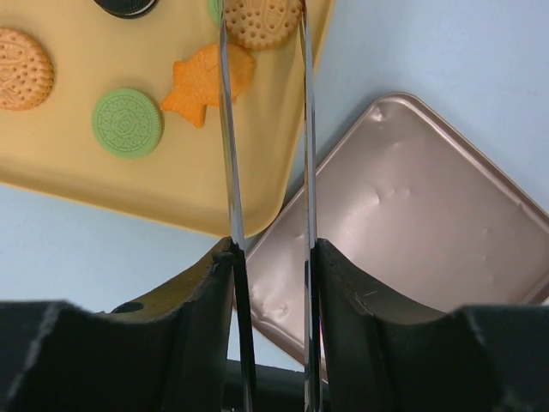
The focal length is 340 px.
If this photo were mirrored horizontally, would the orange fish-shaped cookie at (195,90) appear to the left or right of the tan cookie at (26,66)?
left
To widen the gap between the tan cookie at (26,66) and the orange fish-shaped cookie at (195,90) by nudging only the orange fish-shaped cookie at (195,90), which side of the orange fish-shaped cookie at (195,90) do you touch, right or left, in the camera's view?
left
